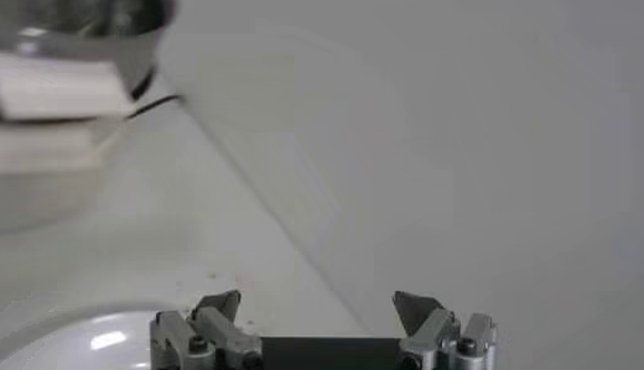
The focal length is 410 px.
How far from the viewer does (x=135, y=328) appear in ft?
1.121

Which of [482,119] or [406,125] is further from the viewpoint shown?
[406,125]

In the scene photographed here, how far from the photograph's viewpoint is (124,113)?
27.3 centimetres

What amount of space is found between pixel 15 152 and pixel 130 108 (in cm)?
8.1

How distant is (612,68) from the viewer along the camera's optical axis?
36.2 cm

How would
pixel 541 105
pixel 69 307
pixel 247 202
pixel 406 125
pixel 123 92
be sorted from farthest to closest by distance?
pixel 247 202, pixel 406 125, pixel 541 105, pixel 69 307, pixel 123 92

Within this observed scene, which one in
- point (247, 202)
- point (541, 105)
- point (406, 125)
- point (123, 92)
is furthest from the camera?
point (247, 202)

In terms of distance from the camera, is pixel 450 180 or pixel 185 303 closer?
pixel 185 303

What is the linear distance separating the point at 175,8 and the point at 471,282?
412 millimetres

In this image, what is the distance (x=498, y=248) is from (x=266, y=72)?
0.377 m

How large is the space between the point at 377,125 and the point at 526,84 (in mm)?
163

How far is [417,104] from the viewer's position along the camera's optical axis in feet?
1.523

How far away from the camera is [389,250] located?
0.520 meters

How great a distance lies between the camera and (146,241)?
1.413 feet

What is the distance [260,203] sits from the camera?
57.8 centimetres

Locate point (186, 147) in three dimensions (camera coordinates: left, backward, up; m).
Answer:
(0.192, -0.564, 0.052)

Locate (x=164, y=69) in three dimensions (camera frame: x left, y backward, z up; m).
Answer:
(0.276, -0.701, 0.201)

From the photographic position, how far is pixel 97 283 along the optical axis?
0.369m

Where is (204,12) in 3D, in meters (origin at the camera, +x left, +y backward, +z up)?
(0.181, -0.625, 0.265)

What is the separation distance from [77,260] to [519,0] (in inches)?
19.03

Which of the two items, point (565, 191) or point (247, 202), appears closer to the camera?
point (565, 191)

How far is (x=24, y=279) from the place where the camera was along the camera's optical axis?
13.22 inches

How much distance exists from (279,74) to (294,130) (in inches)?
3.12
